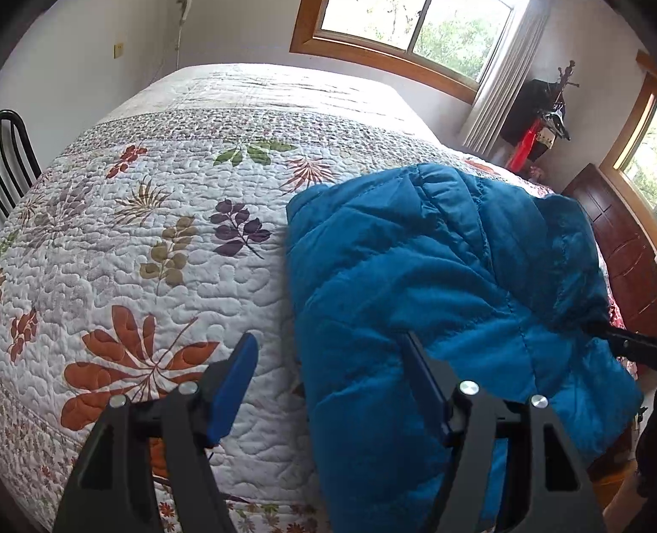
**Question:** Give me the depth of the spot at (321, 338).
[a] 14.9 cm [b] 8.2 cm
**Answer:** a

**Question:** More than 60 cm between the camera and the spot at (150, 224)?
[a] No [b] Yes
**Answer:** a

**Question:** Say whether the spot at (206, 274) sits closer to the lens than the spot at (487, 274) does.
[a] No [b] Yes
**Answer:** a

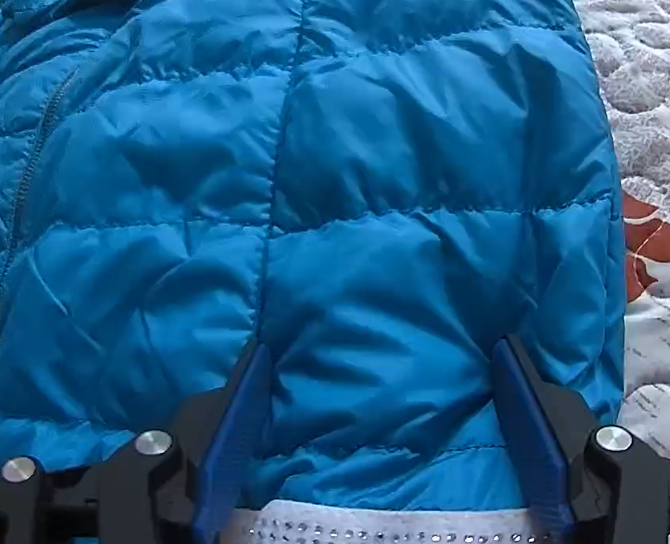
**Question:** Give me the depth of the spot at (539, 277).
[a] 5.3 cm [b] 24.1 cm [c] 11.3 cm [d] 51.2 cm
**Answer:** c

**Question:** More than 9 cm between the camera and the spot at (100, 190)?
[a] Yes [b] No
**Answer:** a

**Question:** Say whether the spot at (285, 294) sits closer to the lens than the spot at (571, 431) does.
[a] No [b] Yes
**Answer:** a

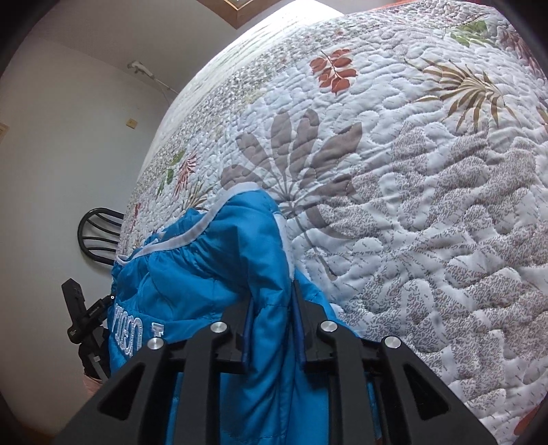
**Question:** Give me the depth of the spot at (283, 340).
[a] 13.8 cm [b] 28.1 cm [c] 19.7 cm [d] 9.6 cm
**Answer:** d

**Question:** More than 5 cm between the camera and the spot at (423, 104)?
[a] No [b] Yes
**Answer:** b

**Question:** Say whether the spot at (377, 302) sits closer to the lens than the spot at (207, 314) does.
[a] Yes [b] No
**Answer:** a

